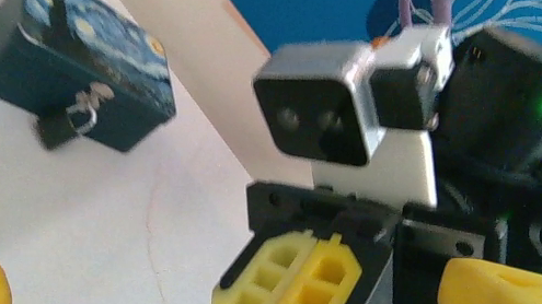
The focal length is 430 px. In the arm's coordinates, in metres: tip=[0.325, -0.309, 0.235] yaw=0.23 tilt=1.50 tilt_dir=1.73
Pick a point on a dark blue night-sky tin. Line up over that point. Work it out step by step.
Dark blue night-sky tin: at (58, 42)
Where the gripper would land: below the picture
Error right in the picture ~ -0.055 m
Error up in the picture ~ 0.280 m
Picture right, in the arm's axes = (cos(yaw), sin(yaw)) = (cos(0.23), sin(0.23)) = (0.974, 0.228)
Picture up, in the arm's axes = (-sin(yaw), cos(yaw)) = (-0.228, 0.974)
Move = error right * picture right + error up * picture up = -0.055 * (0.974, 0.228) + 0.280 * (-0.228, 0.974) = (-0.117, 0.260) m
Target = tip + move = (0.325, -0.309) + (-0.117, 0.260) = (0.208, -0.049) m
Length of the move = sqrt((-0.117)**2 + 0.260**2) = 0.285 m
Lined up before moving (within 0.02 m)? 0.285 >= 0.02, so no
